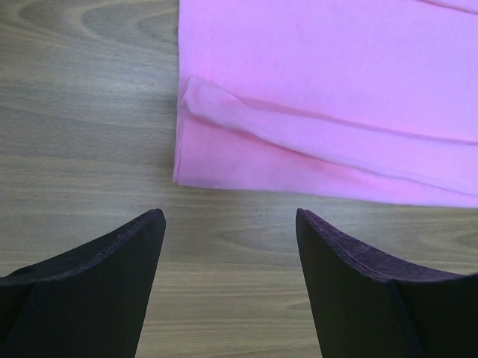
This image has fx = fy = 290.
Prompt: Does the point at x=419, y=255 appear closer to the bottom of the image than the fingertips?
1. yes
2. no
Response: 1

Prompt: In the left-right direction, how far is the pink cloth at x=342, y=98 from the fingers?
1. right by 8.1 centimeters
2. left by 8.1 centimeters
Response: 1

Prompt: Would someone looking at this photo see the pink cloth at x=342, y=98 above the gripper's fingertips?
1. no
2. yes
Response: 2

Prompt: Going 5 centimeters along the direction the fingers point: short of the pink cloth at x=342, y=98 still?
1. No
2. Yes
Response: 2

